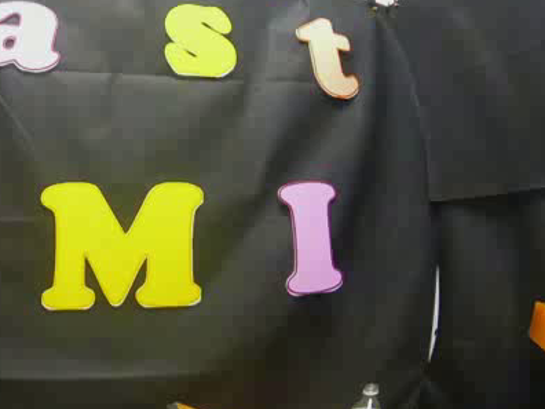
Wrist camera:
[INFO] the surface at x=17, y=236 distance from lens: 31.1 in.
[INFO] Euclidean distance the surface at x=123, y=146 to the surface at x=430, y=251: 38.6 in.
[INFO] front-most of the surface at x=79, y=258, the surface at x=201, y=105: The surface at x=79, y=258.
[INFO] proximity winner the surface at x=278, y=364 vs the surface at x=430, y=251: The surface at x=278, y=364.
